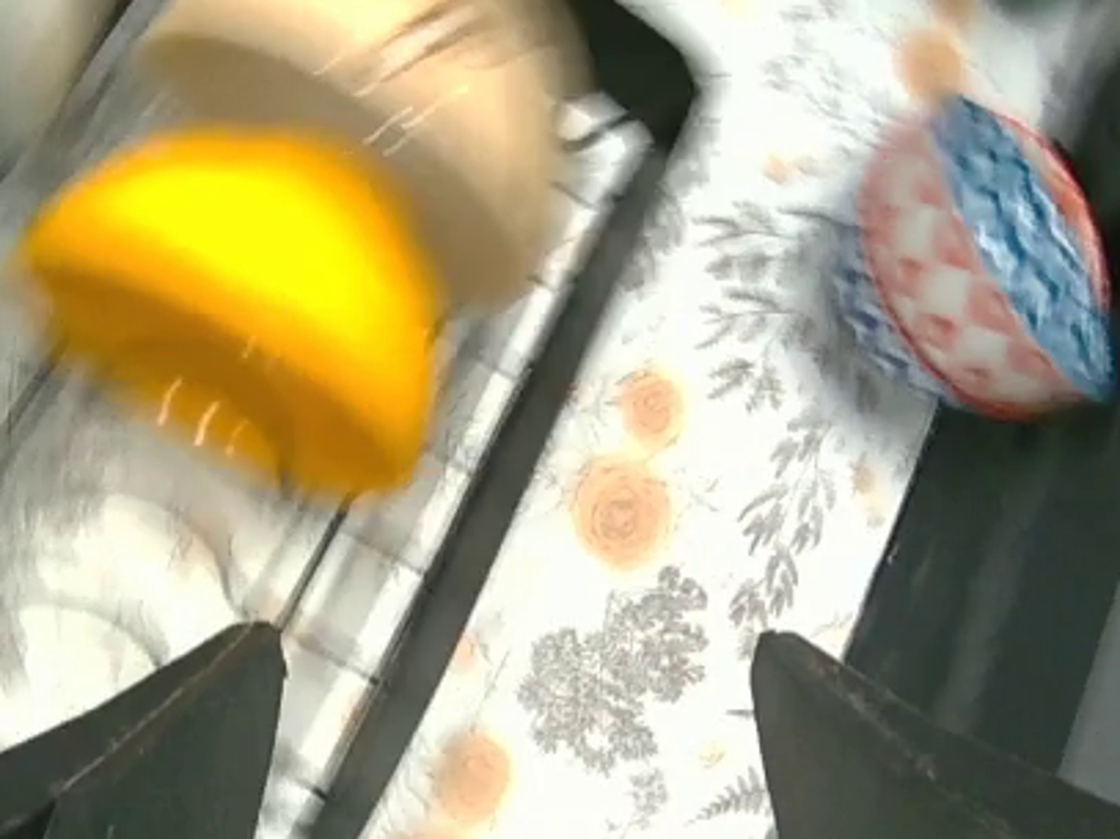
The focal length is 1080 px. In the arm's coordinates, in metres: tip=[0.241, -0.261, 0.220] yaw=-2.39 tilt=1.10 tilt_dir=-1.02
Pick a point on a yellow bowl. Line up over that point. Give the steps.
Yellow bowl: at (235, 276)
Where the gripper would land: (276, 690)
Offset right in the image ≈ -0.032 m
Offset up in the image ≈ 0.083 m
Image right, in the arm's axes = (cos(yaw), sin(yaw)) = (cos(-2.39), sin(-2.39)) = (-0.731, -0.683)
Image up, in the arm's axes = (-sin(yaw), cos(yaw)) = (0.683, -0.731)
Move = offset right × image right + offset up × image up = -0.032 × (-0.731, -0.683) + 0.083 × (0.683, -0.731) = (0.080, -0.039) m
Goal = tip + move = (0.241, -0.261) + (0.080, -0.039) = (0.321, -0.300) m
Distance to move = √(0.080² + (-0.039)²) = 0.089 m
Already lined up (within 0.02 m)? 0.089 ≥ 0.02, so no
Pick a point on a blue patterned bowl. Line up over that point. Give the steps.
Blue patterned bowl: at (970, 276)
Where the gripper would land: (276, 690)
Offset right in the image ≈ 0.208 m
Offset up in the image ≈ 0.137 m
Image right, in the arm's axes = (cos(yaw), sin(yaw)) = (cos(-2.39), sin(-2.39)) = (-0.731, -0.683)
Image up, in the arm's axes = (-sin(yaw), cos(yaw)) = (0.683, -0.731)
Move = offset right × image right + offset up × image up = 0.208 × (-0.731, -0.683) + 0.137 × (0.683, -0.731) = (-0.058, -0.242) m
Goal = tip + move = (0.241, -0.261) + (-0.058, -0.242) = (0.183, -0.503) m
Distance to move = √((-0.058)² + (-0.242)²) = 0.249 m
Already lined up (within 0.02 m)? 0.249 ≥ 0.02, so no
